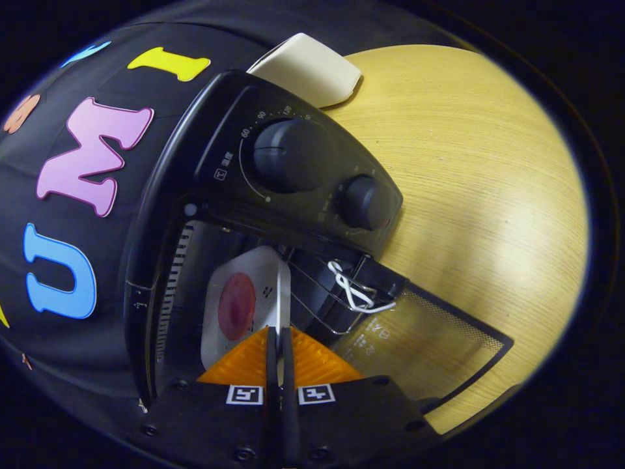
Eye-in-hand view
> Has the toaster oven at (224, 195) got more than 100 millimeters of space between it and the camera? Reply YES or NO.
NO
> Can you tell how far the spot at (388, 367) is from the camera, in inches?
5.9
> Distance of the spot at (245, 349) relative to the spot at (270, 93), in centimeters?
15.4
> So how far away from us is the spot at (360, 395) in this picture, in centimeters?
5.6
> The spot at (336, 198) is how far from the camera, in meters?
0.122
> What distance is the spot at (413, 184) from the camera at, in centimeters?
20.0
